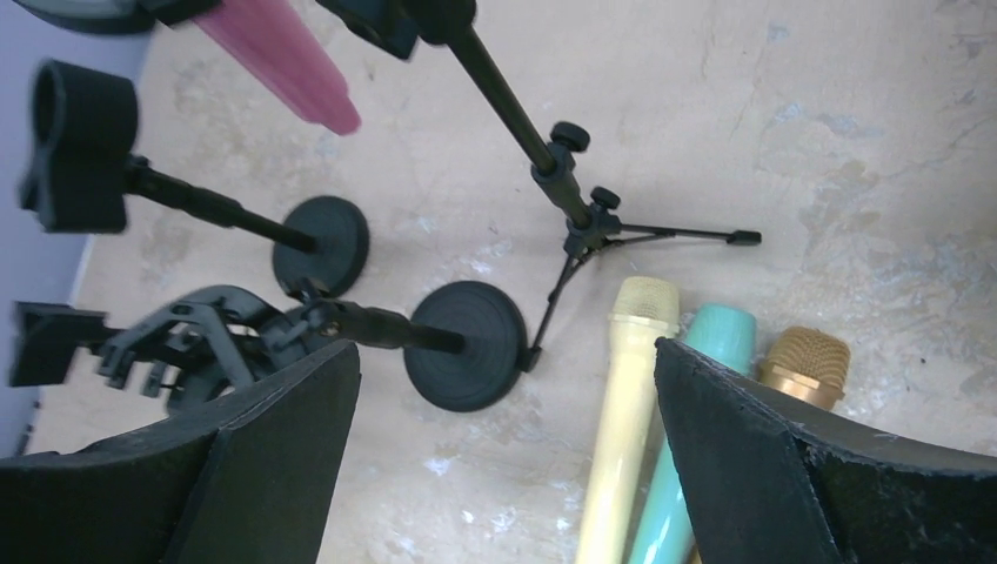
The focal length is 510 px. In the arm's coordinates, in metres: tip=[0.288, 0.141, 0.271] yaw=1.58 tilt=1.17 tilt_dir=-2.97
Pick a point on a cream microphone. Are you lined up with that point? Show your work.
Cream microphone: at (646, 310)
Spot straight below the gripper: (624, 425)
Gap right in the image: about 0.023 m
Gap up in the image: about 0.073 m
Image right, in the arm's axes = (cos(yaw), sin(yaw)) = (cos(1.58), sin(1.58)) = (-0.009, 1.000)
Image up, in the arm's axes = (-sin(yaw), cos(yaw)) = (-1.000, -0.009)
Move = gap right * image right + gap up * image up = 0.023 * (-0.009, 1.000) + 0.073 * (-1.000, -0.009) = (-0.073, 0.022) m
Goal = tip + move = (0.288, 0.141) + (-0.073, 0.022) = (0.215, 0.163) m
Distance to move = sqrt((-0.073)^2 + 0.022^2) = 0.076 m
Lined up (within 0.02 m)? 0.076 >= 0.02, so no
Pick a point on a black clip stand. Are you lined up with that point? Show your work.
Black clip stand: at (88, 170)
Spot straight below the gripper: (624, 425)
Gap right in the image: about -0.275 m
Gap up in the image: about 0.143 m
Image right, in the arm's axes = (cos(yaw), sin(yaw)) = (cos(1.58), sin(1.58)) = (-0.009, 1.000)
Image up, in the arm's axes = (-sin(yaw), cos(yaw)) = (-1.000, -0.009)
Move = gap right * image right + gap up * image up = -0.275 * (-0.009, 1.000) + 0.143 * (-1.000, -0.009) = (-0.141, -0.276) m
Goal = tip + move = (0.288, 0.141) + (-0.141, -0.276) = (0.147, -0.135) m
Distance to move = sqrt((-0.141)^2 + (-0.276)^2) = 0.310 m
Lined up (within 0.02 m)? 0.310 >= 0.02, so no
